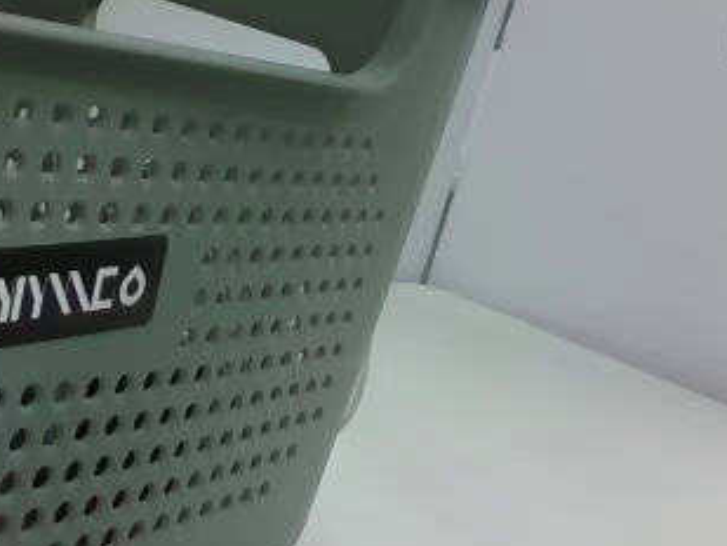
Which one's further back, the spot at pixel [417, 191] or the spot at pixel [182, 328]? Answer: Given the spot at pixel [417, 191] and the spot at pixel [182, 328], the farther one from the lens is the spot at pixel [417, 191].
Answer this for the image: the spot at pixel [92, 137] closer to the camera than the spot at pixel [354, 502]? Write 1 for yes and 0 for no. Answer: 1
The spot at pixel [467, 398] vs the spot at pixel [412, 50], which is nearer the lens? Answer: In the comparison between the spot at pixel [467, 398] and the spot at pixel [412, 50], the closer to the camera is the spot at pixel [412, 50].
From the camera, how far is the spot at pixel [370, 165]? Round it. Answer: Along the camera's viewing axis, the spot at pixel [370, 165] is 39 cm out.
